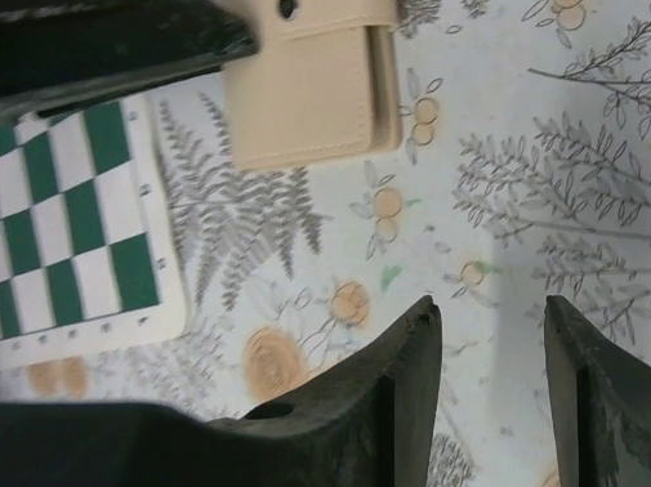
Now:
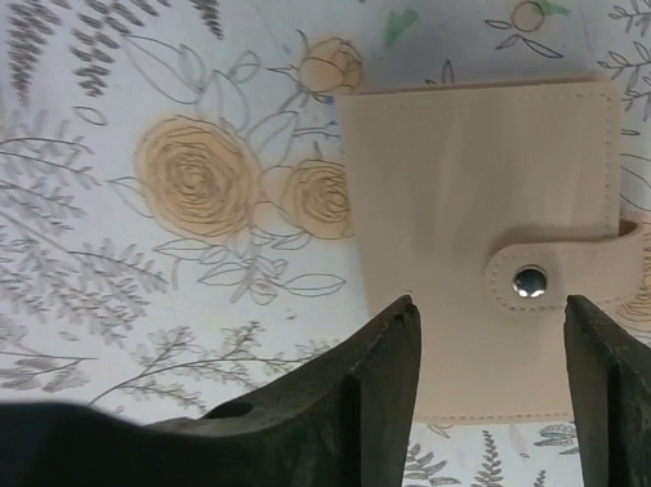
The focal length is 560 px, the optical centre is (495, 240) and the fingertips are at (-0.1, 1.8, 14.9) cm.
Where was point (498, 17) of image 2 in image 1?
[452, 273]
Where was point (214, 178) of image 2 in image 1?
[282, 373]
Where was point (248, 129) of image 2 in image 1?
[302, 341]
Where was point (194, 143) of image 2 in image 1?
[273, 347]
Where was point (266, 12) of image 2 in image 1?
[316, 263]
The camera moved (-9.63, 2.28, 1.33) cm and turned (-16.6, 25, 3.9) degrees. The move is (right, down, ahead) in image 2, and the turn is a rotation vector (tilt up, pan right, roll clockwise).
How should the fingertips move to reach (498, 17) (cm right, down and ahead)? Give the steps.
Match in image 1: (452, 273)
Lens distortion: small
Corrected for the turn = (452, 273) rotated by (16.6, -25, -3.9) degrees = (169, 111)
Shift in x = 169 - 498 = -329 px
Pixels from centre = 169 - 495 = -326 px
Depth = (focal length * move right - pixels from centre * move ahead) / shift = (560 * (-9.63) - (-326) * 1.33) / (-329) = (-5392.8 - (-433.58)) / (-329) = -4959.22 / (-329) = 15.1 cm
Right of the camera = (x - centre x) * depth / focal length = (498 - 495) * 15.1 / 560 = 0.1 cm
Down from the camera = (y - centre y) * depth / focal length = (17 - 240) * 15.1 / 560 = -6.0 cm
Offset = (right, down, depth) - fingertips = (0.1, -6.0, 15.1) - (-0.1, 1.8, 14.9) = (0.2, -7.8, 0.2) cm
Is that point where the fingertips would close? no
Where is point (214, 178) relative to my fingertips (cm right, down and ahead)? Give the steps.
Match in image 1: (282, 373)
Lens distortion: small
Corrected for the turn = (282, 373) rotated by (16.6, -25, -3.9) degrees = (-57, 250)
Shift in x = -57 - 214 = -271 px
Pixels from centre = -57 - 495 = -552 px
Depth = (focal length * move right - pixels from centre * move ahead) / shift = (560 * (-9.63) - (-552) * 1.33) / (-271) = (-5392.8 - (-734.16)) / (-271) = -4658.64 / (-271) = 17.2 cm
Right of the camera = (x - centre x) * depth / focal length = (214 - 495) * 17.2 / 560 = -8.6 cm
Down from the camera = (y - centre y) * depth / focal length = (178 - 240) * 17.2 / 560 = -1.9 cm
Offset = (right, down, depth) - fingertips = (-8.6, -1.9, 17.2) - (-0.1, 1.8, 14.9) = (-8.5, -3.7, 2.3) cm
Is that point where the fingertips would close? no
